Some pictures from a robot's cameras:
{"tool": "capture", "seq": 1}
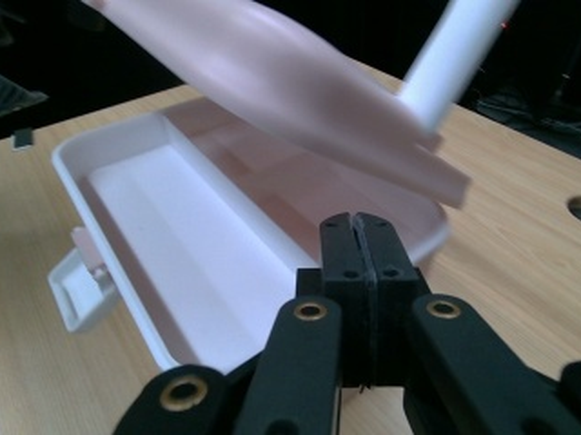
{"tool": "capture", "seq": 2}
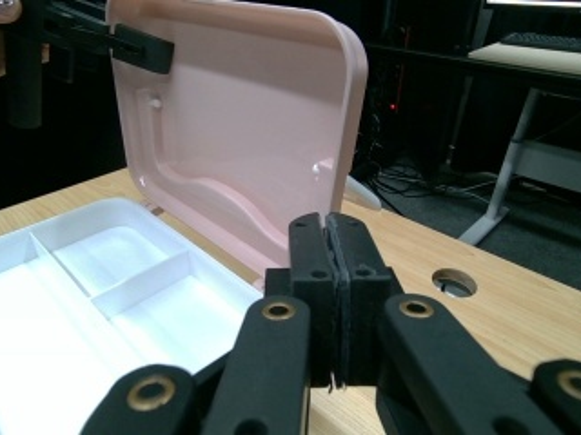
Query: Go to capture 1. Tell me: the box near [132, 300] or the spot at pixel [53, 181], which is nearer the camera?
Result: the box near [132, 300]
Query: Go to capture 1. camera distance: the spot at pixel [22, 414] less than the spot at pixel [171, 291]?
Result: nope
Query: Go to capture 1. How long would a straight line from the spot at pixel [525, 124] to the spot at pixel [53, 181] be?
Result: 189.8cm
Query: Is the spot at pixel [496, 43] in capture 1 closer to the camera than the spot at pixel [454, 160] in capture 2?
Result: yep
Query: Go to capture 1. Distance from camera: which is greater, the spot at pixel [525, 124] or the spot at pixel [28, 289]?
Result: the spot at pixel [525, 124]
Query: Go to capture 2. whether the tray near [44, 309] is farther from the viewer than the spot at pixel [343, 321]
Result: yep
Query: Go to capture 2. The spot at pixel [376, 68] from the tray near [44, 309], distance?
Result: 193.1cm
